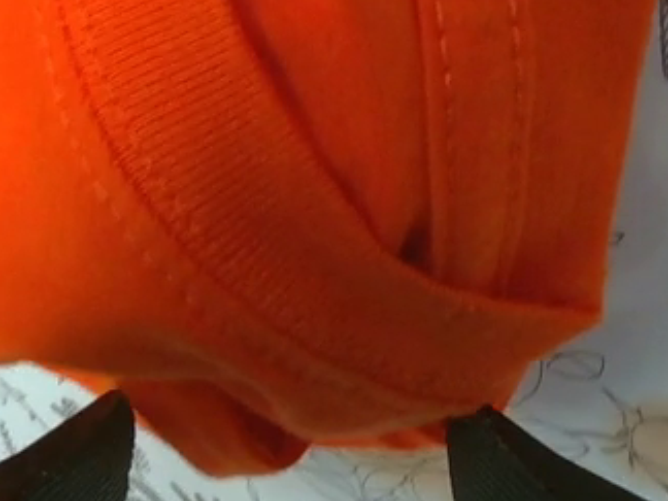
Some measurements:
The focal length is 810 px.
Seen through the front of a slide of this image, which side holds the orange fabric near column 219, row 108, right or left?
left
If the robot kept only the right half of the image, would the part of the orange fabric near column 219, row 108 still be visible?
no
